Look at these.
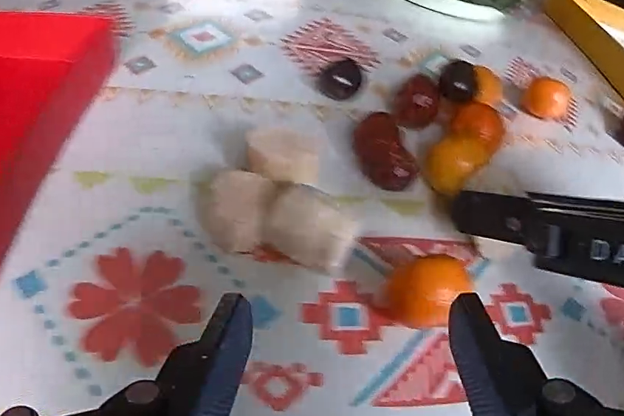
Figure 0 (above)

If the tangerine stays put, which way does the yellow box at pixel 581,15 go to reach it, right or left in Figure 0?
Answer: left
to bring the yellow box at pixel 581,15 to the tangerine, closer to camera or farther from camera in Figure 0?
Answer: closer
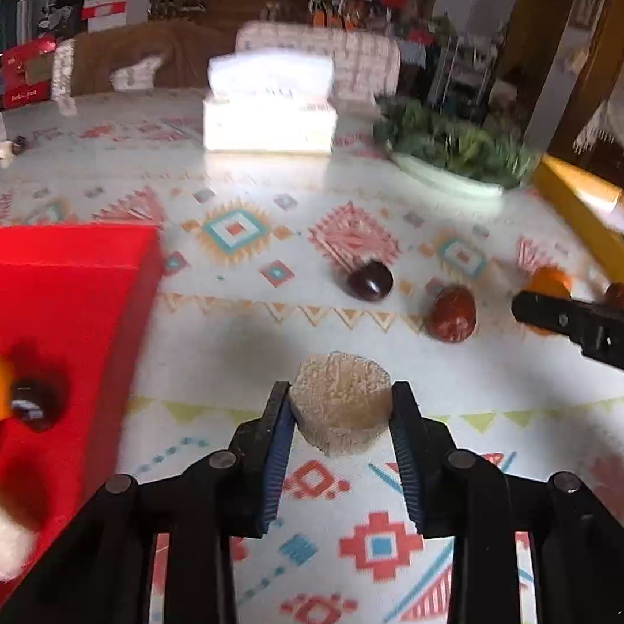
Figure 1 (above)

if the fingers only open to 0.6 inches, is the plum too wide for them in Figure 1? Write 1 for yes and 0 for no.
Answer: 1
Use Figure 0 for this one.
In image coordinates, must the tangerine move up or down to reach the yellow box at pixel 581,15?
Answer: up
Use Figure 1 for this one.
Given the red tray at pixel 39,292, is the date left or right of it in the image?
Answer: right
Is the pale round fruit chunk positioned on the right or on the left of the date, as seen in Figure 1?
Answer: left
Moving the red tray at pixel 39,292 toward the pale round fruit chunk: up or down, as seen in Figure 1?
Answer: down
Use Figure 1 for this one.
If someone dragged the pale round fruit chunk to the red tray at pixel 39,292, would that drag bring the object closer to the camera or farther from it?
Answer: farther
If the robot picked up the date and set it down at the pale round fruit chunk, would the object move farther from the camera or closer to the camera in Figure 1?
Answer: closer
